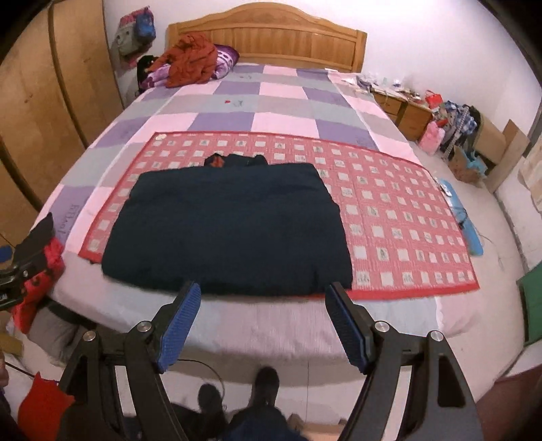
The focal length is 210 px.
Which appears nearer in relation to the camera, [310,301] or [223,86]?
[310,301]

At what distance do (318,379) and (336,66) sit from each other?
8.701 ft

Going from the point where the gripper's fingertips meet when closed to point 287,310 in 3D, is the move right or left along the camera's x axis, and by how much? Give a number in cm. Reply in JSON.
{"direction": "right", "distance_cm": 5.6}

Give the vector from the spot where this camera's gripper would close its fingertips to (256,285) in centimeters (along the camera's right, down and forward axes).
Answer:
(-2.1, 9.5, 35.5)

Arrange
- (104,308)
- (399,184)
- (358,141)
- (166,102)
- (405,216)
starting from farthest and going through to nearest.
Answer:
(166,102)
(358,141)
(399,184)
(405,216)
(104,308)

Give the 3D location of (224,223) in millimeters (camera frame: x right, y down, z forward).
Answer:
(-109, -19, 557)

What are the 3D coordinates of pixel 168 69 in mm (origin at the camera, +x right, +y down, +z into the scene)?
(-861, -1443, 1302)

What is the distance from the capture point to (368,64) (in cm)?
154.7

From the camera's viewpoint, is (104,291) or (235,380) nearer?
(104,291)

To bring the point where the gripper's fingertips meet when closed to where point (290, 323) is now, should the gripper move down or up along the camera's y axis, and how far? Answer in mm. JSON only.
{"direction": "down", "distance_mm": 188}

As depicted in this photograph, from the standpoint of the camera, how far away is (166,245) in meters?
0.508

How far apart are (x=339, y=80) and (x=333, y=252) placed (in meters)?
2.011

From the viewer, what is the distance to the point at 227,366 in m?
0.775

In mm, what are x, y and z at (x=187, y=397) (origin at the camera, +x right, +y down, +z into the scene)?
(-349, 752, 666)

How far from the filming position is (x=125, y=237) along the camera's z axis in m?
0.493

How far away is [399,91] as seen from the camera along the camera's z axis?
1649 mm

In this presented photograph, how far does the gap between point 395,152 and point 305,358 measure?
42.79 inches

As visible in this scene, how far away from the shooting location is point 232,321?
18.30 inches

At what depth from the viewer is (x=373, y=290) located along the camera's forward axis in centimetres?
50.7

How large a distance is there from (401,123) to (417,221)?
2.016 meters

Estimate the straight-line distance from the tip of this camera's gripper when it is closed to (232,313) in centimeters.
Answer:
39.1

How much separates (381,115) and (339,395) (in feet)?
5.914

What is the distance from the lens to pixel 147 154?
2.643 feet

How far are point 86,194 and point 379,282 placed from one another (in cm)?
117.0

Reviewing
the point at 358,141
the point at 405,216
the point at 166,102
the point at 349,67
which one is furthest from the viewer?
the point at 349,67

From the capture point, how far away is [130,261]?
46.7cm
